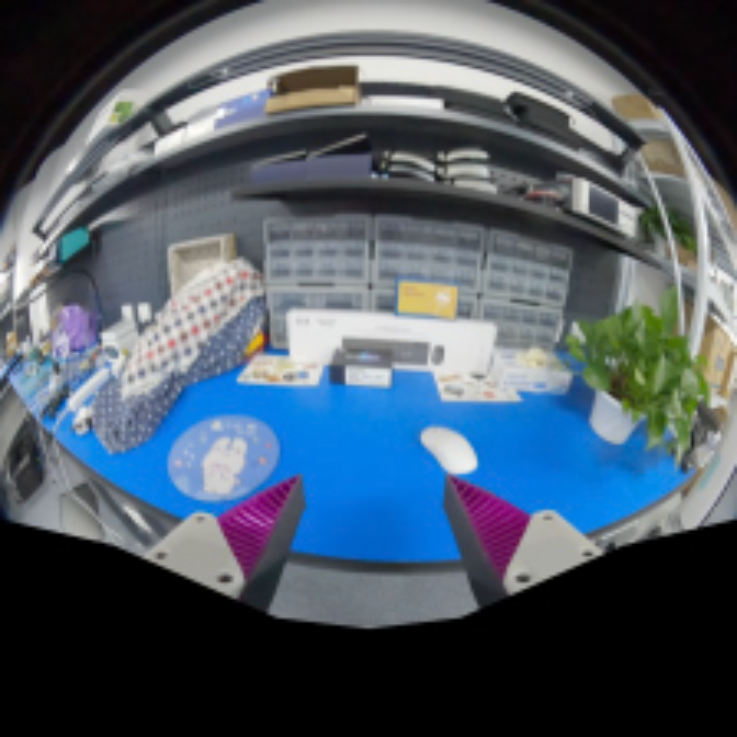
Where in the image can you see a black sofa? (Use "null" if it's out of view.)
null

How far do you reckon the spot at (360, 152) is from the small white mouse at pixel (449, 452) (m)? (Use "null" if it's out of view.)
0.693 m.

